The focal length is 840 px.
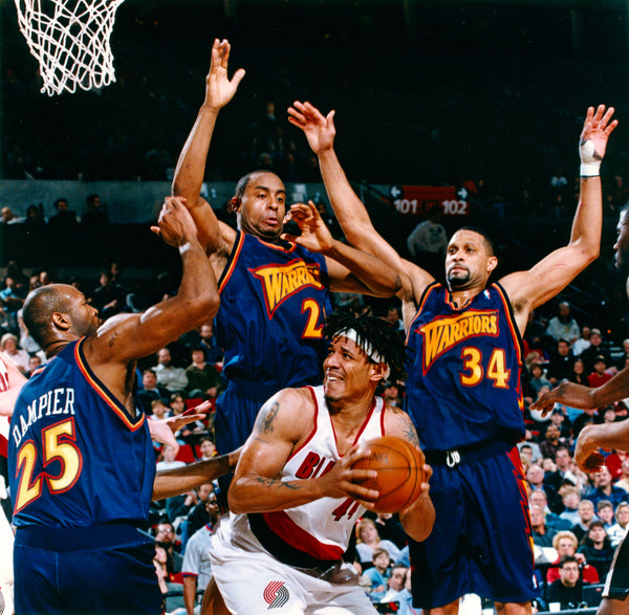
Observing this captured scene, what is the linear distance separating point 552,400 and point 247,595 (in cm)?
202

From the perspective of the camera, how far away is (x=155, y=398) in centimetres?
919

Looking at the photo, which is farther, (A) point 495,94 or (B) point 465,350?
(A) point 495,94

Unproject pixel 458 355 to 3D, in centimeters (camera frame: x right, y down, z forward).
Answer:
(74, 25, 430)

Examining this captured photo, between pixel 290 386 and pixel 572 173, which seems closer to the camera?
pixel 290 386

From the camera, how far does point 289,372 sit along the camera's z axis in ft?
13.9

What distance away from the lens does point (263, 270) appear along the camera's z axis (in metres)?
4.32

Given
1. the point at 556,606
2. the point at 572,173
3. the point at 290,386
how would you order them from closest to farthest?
the point at 290,386 < the point at 556,606 < the point at 572,173

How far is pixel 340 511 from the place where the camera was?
12.0 ft

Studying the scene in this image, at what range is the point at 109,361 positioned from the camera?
10.8 ft

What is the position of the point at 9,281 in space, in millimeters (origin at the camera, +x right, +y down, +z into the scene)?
(-3824, -329, 10570)

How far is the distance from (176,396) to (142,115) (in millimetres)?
6751

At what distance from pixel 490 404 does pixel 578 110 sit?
1403cm

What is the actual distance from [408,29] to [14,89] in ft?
25.8

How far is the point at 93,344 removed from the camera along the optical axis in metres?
3.31

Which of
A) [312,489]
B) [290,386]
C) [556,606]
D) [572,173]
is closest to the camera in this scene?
[312,489]

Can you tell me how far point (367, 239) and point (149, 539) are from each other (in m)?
2.07

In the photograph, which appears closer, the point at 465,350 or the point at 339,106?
the point at 465,350

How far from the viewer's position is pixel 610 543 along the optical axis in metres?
8.16

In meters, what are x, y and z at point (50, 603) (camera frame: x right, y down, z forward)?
(-0.99, 1.12, 3.17)

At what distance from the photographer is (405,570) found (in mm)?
7195

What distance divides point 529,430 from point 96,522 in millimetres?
7656

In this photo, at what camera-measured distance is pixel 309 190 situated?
43.3 feet
